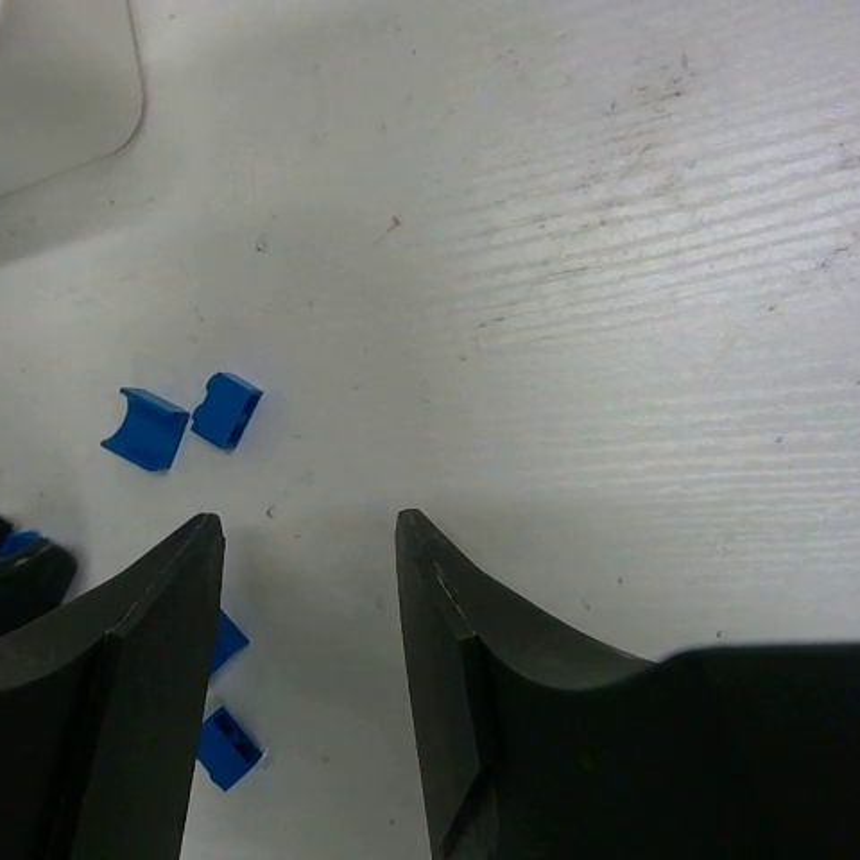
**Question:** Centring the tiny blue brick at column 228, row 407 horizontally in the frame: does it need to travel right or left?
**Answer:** right

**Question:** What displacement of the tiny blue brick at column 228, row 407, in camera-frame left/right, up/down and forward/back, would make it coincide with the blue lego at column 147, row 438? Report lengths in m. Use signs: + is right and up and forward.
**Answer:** -0.022, -0.007, 0.010

